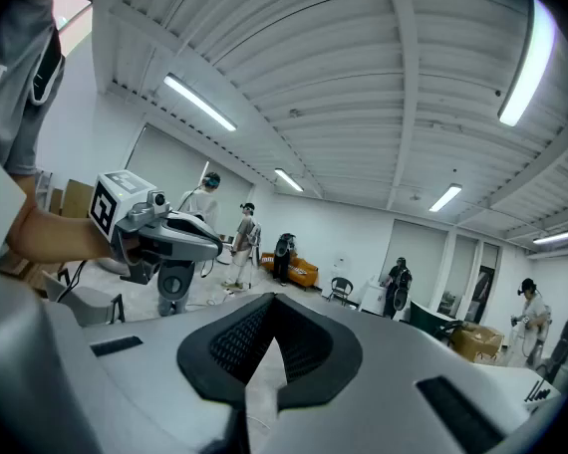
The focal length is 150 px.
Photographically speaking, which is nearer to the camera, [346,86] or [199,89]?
[346,86]

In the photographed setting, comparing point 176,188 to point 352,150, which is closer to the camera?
point 352,150

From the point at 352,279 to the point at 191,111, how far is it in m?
5.252

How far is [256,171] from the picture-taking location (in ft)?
14.673

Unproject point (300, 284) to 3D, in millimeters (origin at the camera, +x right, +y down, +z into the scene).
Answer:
(457, 1573, 4006)

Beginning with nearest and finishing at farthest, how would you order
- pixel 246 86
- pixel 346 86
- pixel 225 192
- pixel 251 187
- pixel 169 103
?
pixel 346 86 < pixel 246 86 < pixel 169 103 < pixel 225 192 < pixel 251 187

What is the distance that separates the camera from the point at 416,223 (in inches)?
128.17

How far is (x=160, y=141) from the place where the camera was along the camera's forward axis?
94.83 inches

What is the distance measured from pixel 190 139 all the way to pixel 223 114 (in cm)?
188.6

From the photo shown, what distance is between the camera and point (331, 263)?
4151mm

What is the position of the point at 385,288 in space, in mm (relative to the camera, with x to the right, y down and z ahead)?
(2301, 1408, 2980)

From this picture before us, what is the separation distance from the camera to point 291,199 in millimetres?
5129

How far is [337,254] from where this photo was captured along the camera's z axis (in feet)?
13.120

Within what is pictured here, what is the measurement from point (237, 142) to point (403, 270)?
14.659 ft

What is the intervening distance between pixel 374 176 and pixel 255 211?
365.7 cm

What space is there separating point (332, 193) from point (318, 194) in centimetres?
46.3

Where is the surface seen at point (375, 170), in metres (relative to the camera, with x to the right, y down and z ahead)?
(1.669, -1.002, 2.412)

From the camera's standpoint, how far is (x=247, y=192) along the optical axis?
4.683m

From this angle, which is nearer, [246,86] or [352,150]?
[246,86]

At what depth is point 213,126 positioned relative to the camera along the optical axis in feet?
8.004

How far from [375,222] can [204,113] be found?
4.623 metres

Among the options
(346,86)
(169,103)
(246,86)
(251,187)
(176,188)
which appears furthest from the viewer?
(251,187)

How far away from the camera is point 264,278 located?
12.577ft
